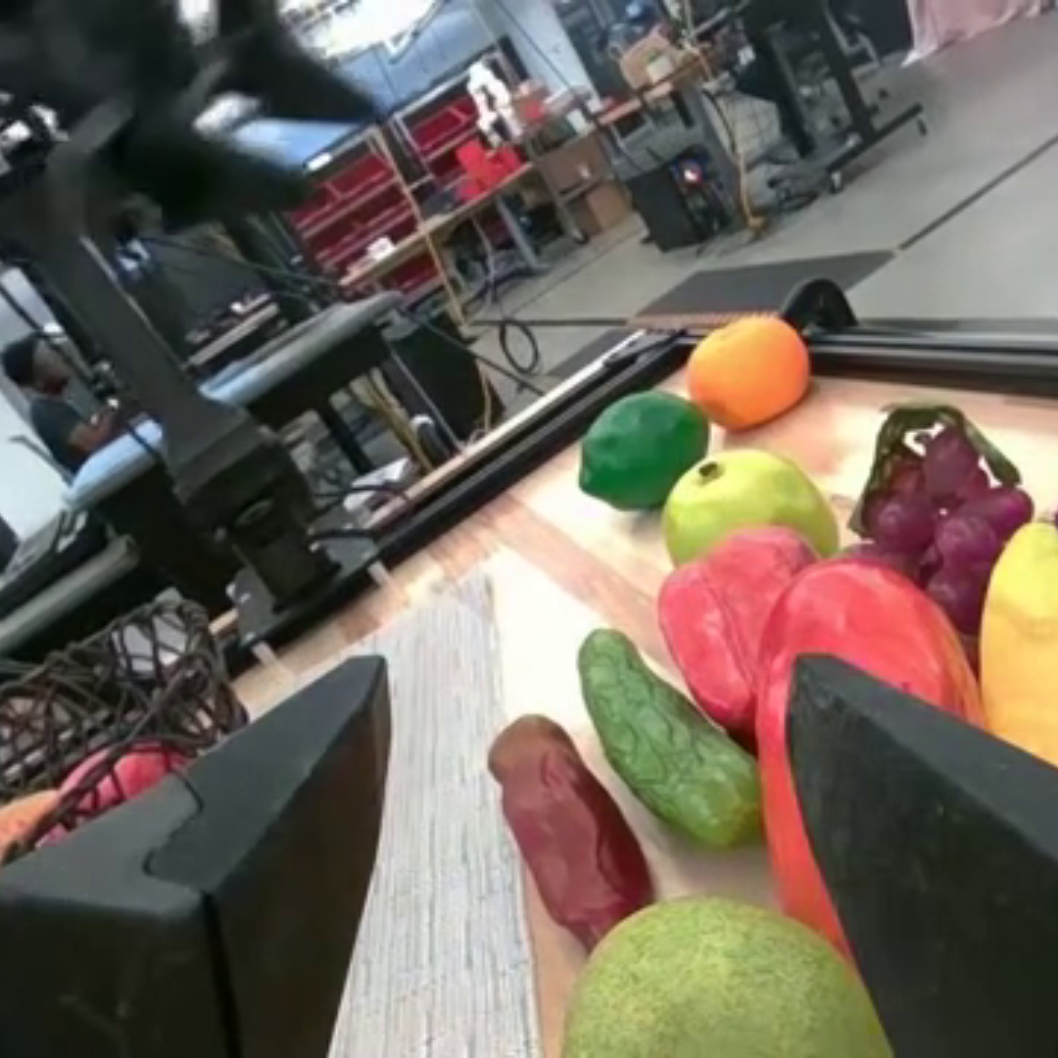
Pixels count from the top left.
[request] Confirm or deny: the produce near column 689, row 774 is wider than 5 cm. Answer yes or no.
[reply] no
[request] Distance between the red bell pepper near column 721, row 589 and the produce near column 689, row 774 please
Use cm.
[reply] Measured point to point, the red bell pepper near column 721, row 589 and the produce near column 689, row 774 are 7.5 cm apart.
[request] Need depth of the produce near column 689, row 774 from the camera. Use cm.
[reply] In camera coordinates, the produce near column 689, row 774 has a depth of 31.3 cm.
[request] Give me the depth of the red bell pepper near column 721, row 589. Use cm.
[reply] The camera is separated from the red bell pepper near column 721, row 589 by 35.6 cm.
